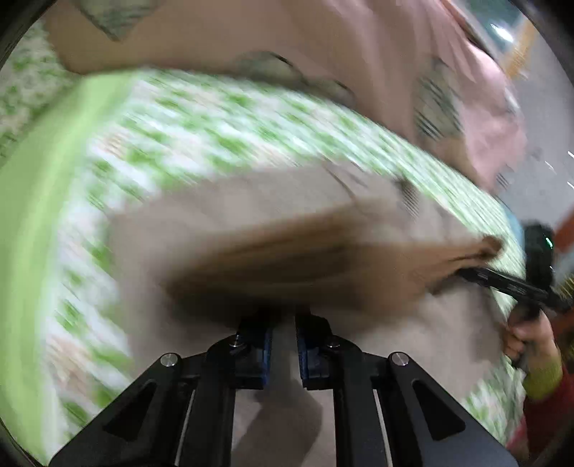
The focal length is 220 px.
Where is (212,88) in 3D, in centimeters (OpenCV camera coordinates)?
(-8.3, -18.2, 20.9)

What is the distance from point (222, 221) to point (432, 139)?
477 mm

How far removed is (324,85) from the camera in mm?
273

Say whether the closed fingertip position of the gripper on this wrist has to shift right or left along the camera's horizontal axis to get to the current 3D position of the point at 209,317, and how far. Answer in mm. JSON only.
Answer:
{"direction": "left", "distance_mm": 40}

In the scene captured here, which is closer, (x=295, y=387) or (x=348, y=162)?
(x=295, y=387)

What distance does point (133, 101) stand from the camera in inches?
6.29

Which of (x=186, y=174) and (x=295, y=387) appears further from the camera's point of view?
(x=186, y=174)

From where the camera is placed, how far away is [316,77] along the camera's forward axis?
0.857 feet

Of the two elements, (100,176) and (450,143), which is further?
(450,143)

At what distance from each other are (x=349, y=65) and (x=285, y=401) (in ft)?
1.28

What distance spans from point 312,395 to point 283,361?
29mm

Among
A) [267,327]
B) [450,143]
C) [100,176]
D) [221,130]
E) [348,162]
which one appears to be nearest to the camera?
[267,327]

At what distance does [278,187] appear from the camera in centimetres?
17.1

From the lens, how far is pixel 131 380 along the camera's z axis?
3.22 inches

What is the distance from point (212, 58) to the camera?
218mm

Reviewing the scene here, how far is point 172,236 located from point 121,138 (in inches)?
4.43

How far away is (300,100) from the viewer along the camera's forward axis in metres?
0.25

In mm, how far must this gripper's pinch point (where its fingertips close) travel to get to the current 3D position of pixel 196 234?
67

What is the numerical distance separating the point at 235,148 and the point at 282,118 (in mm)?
84

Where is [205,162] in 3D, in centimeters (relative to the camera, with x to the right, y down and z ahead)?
(-6.1, -6.2, 16.1)

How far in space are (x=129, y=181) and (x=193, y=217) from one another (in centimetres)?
6.2

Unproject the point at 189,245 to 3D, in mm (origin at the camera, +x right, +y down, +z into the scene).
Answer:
(-57, 2, 127)

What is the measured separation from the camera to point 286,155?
194 mm

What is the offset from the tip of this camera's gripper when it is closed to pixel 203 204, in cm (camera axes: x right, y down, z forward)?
(-5.4, -6.0, 1.3)

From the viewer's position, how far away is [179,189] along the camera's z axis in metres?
0.14

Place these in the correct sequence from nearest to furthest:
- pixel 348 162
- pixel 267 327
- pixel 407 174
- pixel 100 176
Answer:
1. pixel 267 327
2. pixel 100 176
3. pixel 348 162
4. pixel 407 174

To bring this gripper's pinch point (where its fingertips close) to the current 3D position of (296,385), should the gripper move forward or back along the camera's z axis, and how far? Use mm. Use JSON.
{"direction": "back", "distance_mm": 22}
